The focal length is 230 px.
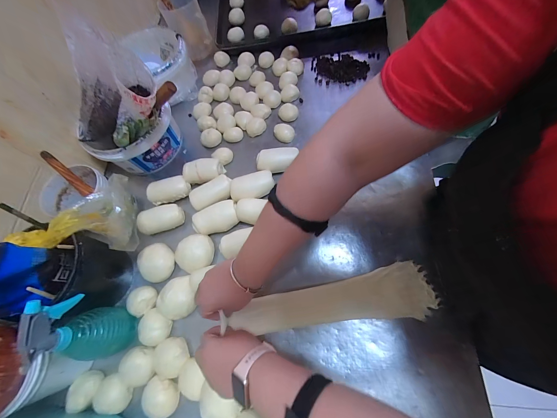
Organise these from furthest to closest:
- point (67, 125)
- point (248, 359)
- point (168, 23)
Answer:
point (168, 23)
point (67, 125)
point (248, 359)

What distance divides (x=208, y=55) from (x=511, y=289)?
36.56 inches

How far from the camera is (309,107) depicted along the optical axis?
609 mm

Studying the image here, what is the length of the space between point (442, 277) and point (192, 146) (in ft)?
2.08

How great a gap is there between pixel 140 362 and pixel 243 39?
0.83m

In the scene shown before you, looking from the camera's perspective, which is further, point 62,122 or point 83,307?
point 62,122

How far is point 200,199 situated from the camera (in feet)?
1.70

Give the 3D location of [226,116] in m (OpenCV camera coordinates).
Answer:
(-0.135, -0.239, 0.609)

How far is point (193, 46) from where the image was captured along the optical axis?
27.32 inches

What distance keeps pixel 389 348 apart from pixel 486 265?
0.22 meters

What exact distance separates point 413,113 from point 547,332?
0.41m

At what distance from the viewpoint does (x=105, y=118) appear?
482 millimetres

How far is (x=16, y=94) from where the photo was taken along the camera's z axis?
429mm

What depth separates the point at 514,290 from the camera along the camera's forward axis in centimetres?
37.5

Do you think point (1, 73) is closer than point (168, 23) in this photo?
Yes

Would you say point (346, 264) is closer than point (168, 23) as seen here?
Yes

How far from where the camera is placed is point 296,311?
0.42 meters

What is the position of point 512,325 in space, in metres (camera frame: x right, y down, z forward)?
(0.366, 0.183, 0.368)

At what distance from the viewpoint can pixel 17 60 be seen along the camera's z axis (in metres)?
0.43

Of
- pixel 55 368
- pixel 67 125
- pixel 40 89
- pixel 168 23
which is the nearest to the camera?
pixel 55 368

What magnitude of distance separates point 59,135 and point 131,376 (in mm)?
503

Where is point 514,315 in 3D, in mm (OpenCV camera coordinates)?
(370, 167, 368)

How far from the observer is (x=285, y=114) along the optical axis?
59.9 centimetres
